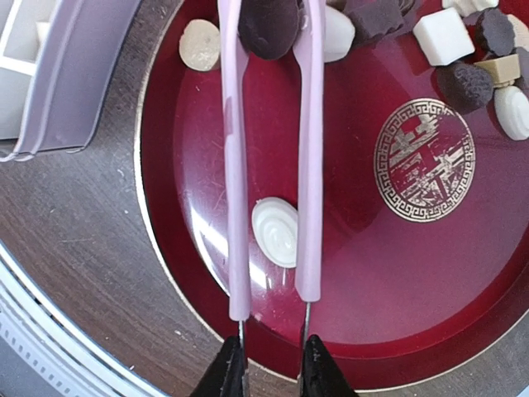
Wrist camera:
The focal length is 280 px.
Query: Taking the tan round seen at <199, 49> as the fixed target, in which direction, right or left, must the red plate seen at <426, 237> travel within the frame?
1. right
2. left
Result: 2.
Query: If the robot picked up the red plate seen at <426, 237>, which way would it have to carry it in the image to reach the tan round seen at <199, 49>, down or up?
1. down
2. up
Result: 2.
